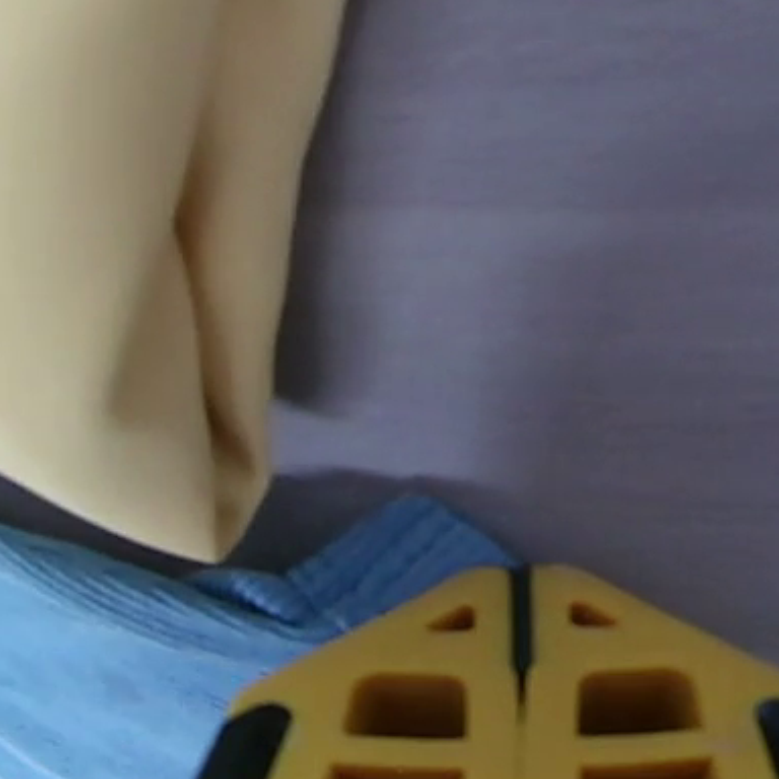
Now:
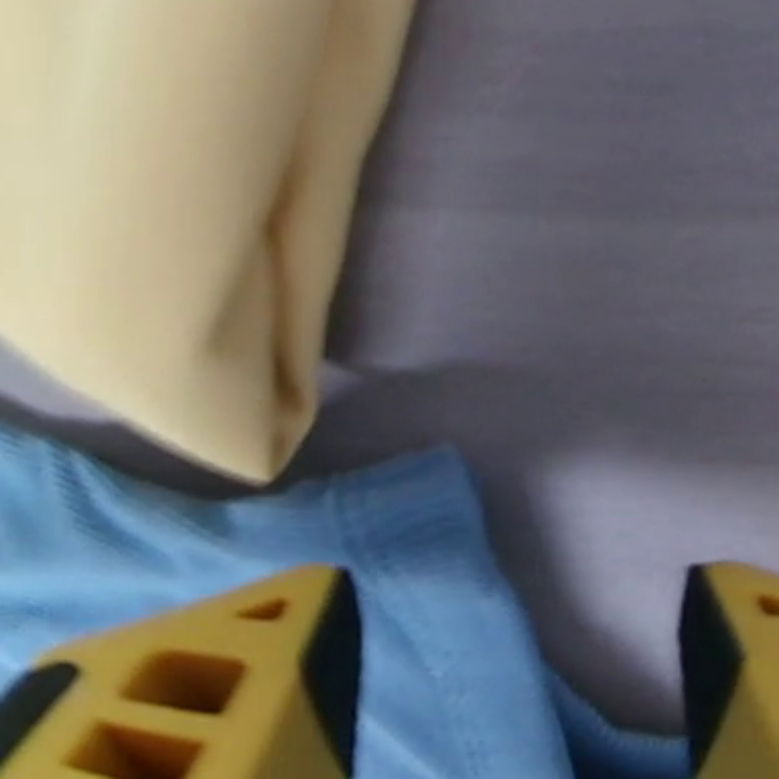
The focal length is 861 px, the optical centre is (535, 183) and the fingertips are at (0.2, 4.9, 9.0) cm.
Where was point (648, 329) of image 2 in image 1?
[684, 348]
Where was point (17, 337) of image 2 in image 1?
out of view
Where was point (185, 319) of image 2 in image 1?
[74, 381]
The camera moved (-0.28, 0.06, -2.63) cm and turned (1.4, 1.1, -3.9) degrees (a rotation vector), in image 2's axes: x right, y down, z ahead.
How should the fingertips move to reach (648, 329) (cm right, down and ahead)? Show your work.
Same point in image 1: (684, 348)
Lens distortion: small
With the camera's turn undone = (684, 348) rotated by (-1.4, -1.1, 3.9) degrees = (655, 379)
Shift in y = 379 - 329 = 50 px
Pixels from centre = 379 - 183 = 196 px
Depth = (focal length · move down - pixels from centre · move ahead) / shift = (861 · 0.06 - 196 · (-2.63)) / 50 = (51.66 - (-515.48)) / 50 = 567.14 / 50 = 11.3 cm
Right of the camera = (x - centre x) · depth / focal length = (648 - 535) · 11.3 / 861 = 1.5 cm
Down from the camera = (y - centre y) · depth / focal length = (329 - 183) · 11.3 / 861 = 1.9 cm
From the fingertips = (right, down, depth) - fingertips = (1.5, 1.9, 11.3) - (0.2, 4.9, 9.0) = (1.3, -3.0, 2.3) cm
Between the fingers? no
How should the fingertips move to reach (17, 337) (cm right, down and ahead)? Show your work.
Same point in image 1: out of view, so can't triangulate
Depth by eye ≈ 9.9 cm
Right of the camera ≈ -7.1 cm
Down from the camera ≈ 2.1 cm
From the fingertips = (right, down, depth) - fingertips = (-7.1, 2.1, 9.9) - (0.2, 4.9, 9.0) = (-7.3, -2.8, 0.9) cm
Between the fingers? no
